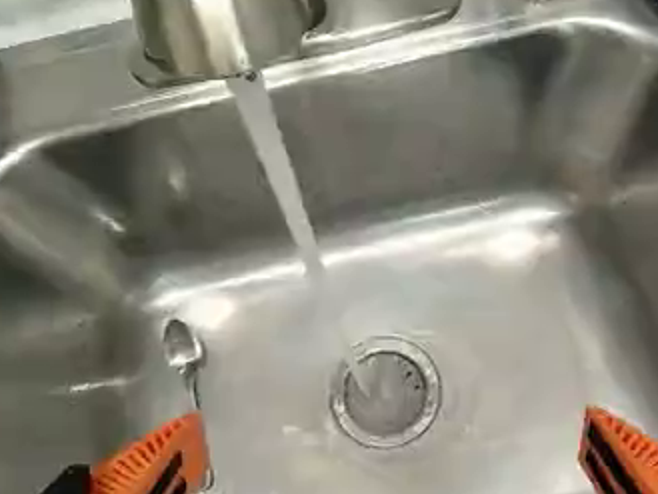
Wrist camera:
> From the camera, how far is the small spoon seen at (187, 359), in centimeters? Leave out the unit.
50.6
> How far from the camera would you say the drain seen at (383, 393) is, in centimeters? Leave out the unit.
47.6
> I'm trying to figure out if the spot at pixel (251, 223) or the spot at pixel (25, 369) is closer to the camera. Which?
spot at pixel (25, 369)
> Let me know the depth of the spot at pixel (63, 23). Answer in centimeters. Leave out the unit.
45.0
> depth from camera for the spot at pixel (37, 417)
Answer in centimeters. Leave out the unit.
37.7
> How far does the camera sit from the spot at pixel (621, 247), in centimeters? Leave out the unit.
43.0
> The spot at pixel (631, 393) is how far from the camera, in centimeters? Leave out the unit.
40.8
> How much distance separates the camera from the spot at pixel (165, 129), in centimeters? Leave out the unit.
40.7
